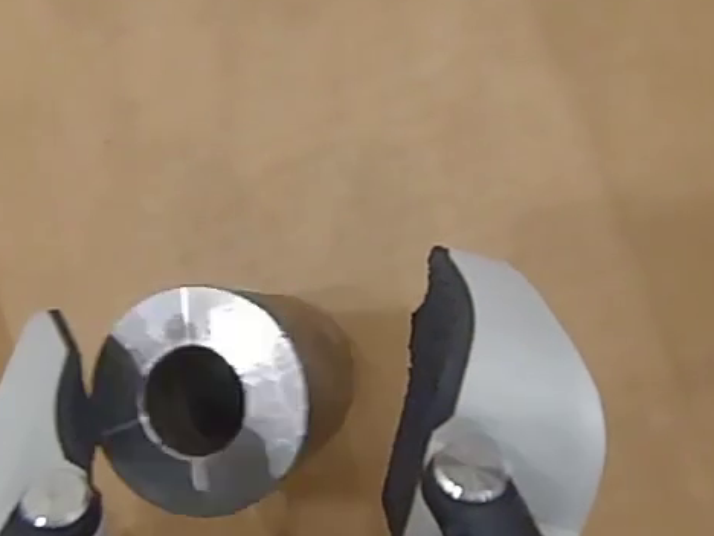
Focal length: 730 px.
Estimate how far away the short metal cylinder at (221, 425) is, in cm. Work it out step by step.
Actual span ≈ 3.6 cm
Edges: (221, 289), (221, 515)
Apparent span = 515 − 289 = 226 px
Depth = focal length × actual span / apparent span = 730 × 3.6 / 226 = 11.6 cm
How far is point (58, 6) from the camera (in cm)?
17.7
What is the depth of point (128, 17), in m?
0.17
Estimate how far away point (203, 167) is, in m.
0.17
